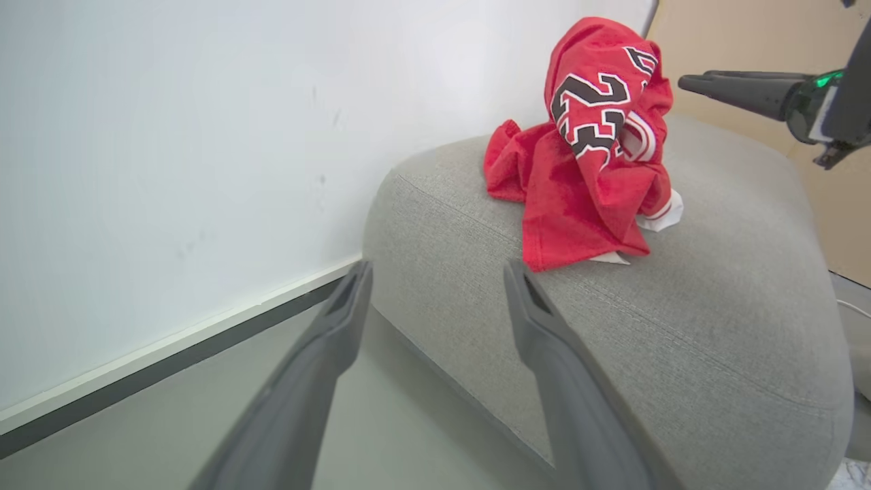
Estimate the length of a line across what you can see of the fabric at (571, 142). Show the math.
Real size ≈ 19.0 cm
Endpoints: (484, 156), (666, 129)
Size in the image = √((666 - 484)² + (156 - 129)²) = 184 px
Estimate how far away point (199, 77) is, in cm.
35.4
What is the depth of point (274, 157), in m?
0.46
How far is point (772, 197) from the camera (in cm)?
46.7
